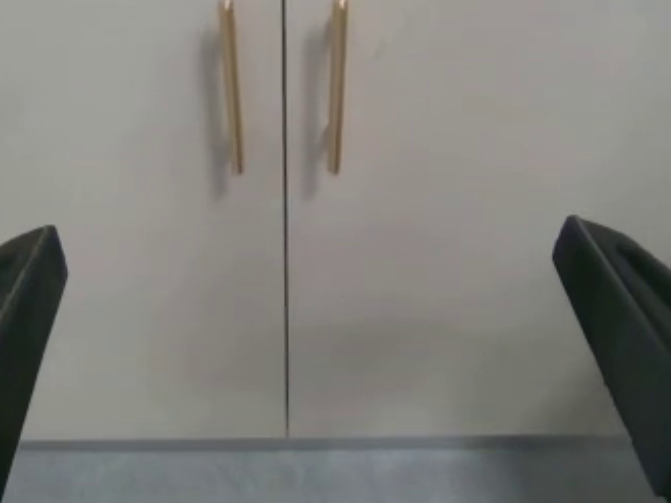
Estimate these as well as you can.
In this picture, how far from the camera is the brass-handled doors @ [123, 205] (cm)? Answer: 57.7
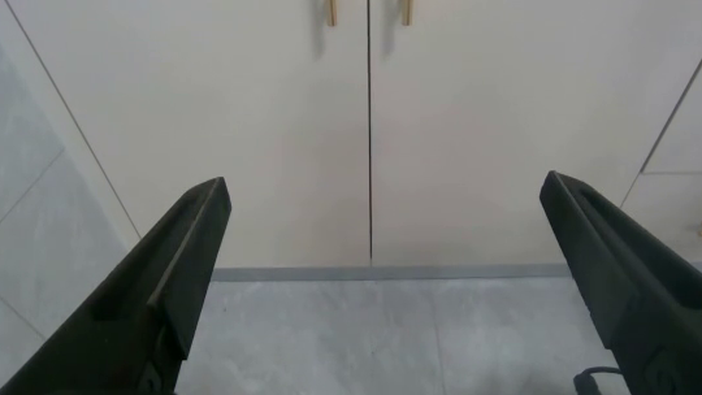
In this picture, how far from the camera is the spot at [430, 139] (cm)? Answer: 57.5
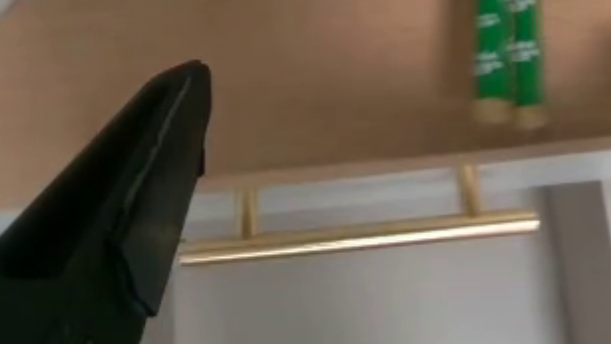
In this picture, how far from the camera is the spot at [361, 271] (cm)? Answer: 54.1
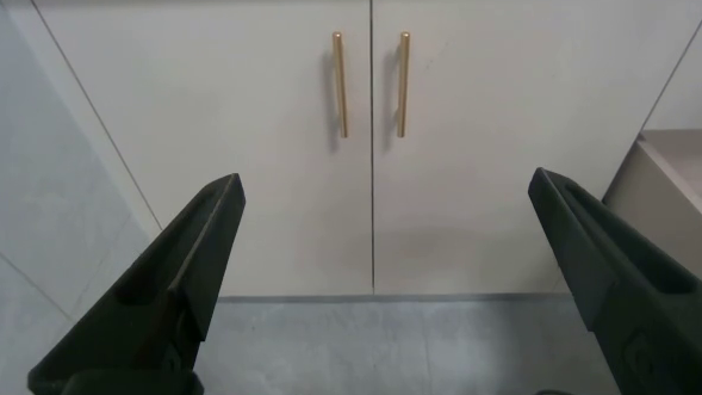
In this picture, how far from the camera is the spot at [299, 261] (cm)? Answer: 77.3
